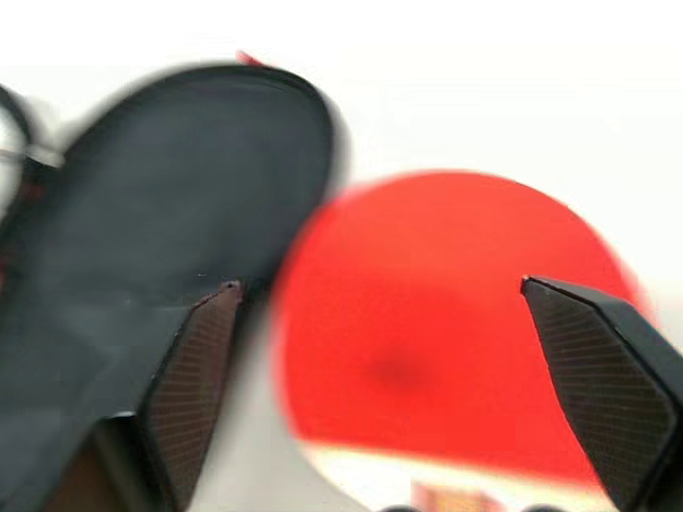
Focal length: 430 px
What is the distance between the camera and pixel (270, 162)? Roughly 10.2 in.
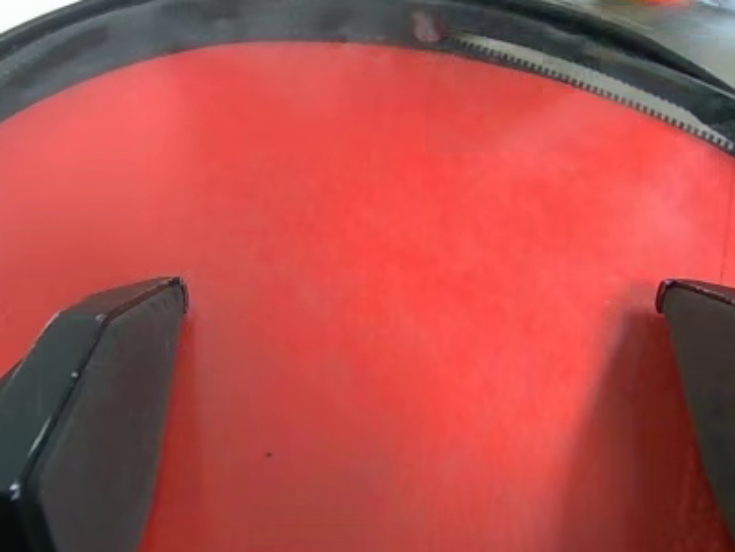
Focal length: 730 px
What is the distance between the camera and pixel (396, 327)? Roughly 4.2 in.
